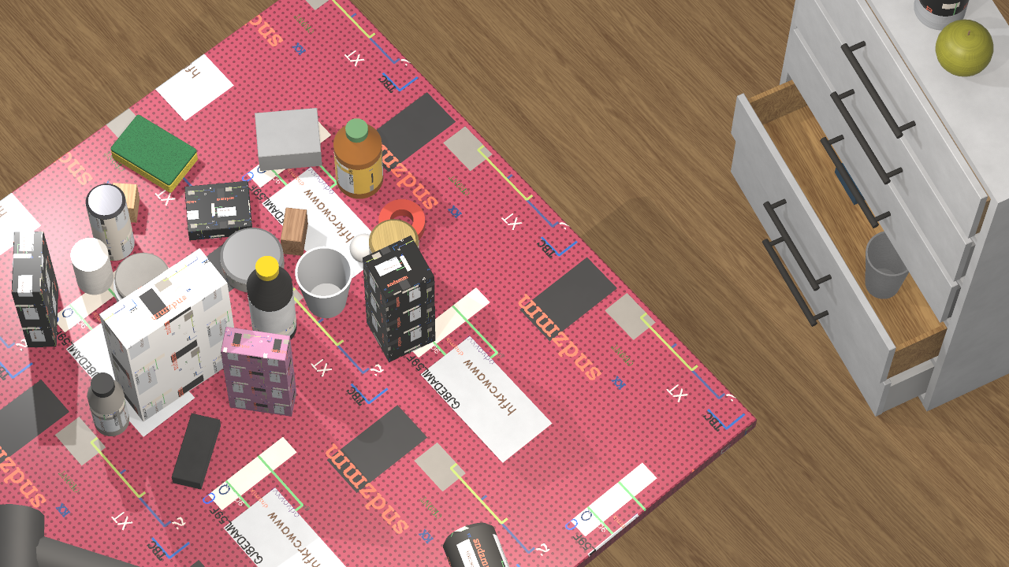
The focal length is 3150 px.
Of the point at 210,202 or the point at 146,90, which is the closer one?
the point at 210,202

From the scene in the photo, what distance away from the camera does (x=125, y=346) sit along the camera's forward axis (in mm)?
3956

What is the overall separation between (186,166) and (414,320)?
0.419 metres

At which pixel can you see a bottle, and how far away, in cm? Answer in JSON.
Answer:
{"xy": [271, 298], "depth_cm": 409.2}

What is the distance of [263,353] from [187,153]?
41.9cm

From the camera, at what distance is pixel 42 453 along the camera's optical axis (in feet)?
13.603

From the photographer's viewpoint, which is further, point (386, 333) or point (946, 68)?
point (946, 68)

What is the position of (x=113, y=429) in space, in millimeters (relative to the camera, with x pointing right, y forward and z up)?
(-513, 4139, -192)

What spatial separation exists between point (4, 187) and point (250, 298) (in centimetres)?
131.1

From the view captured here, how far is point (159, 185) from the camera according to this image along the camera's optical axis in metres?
4.312

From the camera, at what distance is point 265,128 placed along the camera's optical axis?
431.0cm

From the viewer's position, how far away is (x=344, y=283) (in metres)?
4.225

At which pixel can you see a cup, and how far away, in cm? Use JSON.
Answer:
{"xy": [324, 280], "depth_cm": 424.8}

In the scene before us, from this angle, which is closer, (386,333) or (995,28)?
(386,333)

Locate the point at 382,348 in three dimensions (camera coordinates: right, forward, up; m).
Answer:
(-0.163, 4.205, -0.087)

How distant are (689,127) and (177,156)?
4.297 ft

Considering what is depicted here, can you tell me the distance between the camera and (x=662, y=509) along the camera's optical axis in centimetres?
506.7

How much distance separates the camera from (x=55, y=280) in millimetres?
4217

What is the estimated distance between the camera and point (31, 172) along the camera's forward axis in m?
5.315
